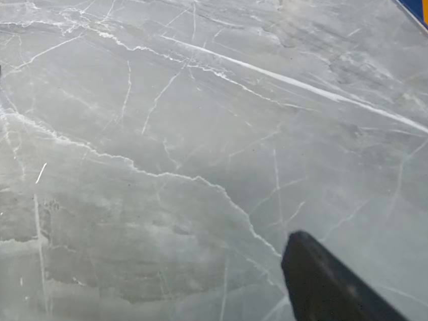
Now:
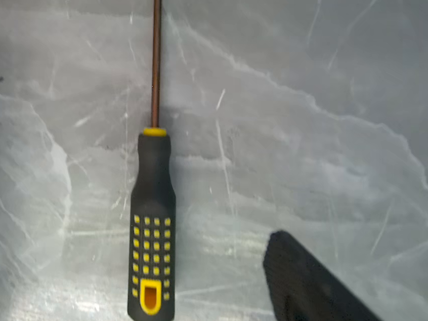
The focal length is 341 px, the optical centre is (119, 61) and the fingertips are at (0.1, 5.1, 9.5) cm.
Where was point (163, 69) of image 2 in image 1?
out of view
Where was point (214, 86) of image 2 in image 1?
[36, 161]
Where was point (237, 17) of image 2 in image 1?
[60, 101]
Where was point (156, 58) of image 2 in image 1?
out of view
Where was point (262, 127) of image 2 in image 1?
[83, 196]
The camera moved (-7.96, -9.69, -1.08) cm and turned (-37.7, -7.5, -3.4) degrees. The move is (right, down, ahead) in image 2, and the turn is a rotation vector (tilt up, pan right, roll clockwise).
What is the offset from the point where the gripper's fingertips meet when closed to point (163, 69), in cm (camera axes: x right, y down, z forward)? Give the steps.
Match in image 1: out of view, so can't triangulate
Depth ~ 21.2 cm
Right of the camera = (x - centre x) * depth / focal length = (163 - 119) * 21.2 / 341 = 2.7 cm
Down from the camera = (y - centre y) * depth / focal length = (69 - 61) * 21.2 / 341 = 0.5 cm
Offset = (right, down, depth) - fingertips = (2.7, 0.5, 21.2) - (0.1, 5.1, 9.5) = (2.6, -4.6, 11.7) cm
Between the fingers? no
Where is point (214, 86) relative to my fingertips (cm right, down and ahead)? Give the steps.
Match in image 1: (36, 161)
Lens distortion: small
Without the rotation = (36, 161) rotated by (37.7, 7.5, 3.4) degrees = (83, -76)
Parallax in y = -76 - 86 = -162 px
Pixels from centre = -76 - 61 = -137 px
Depth = (focal length * move down - pixels from centre * move ahead) / parallax = (341 * (-9.69) - (-137) * (-1.08)) / (-162) = (-3304.29 - 147.96) / (-162) = -3452.25 / (-162) = 21.3 cm
Right of the camera = (x - centre x) * depth / focal length = (214 - 119) * 21.3 / 341 = 5.9 cm
Down from the camera = (y - centre y) * depth / focal length = (86 - 61) * 21.3 / 341 = 1.6 cm
Offset = (right, down, depth) - fingertips = (5.9, 1.6, 21.3) - (0.1, 5.1, 9.5) = (5.8, -3.5, 11.8) cm
Between the fingers? no
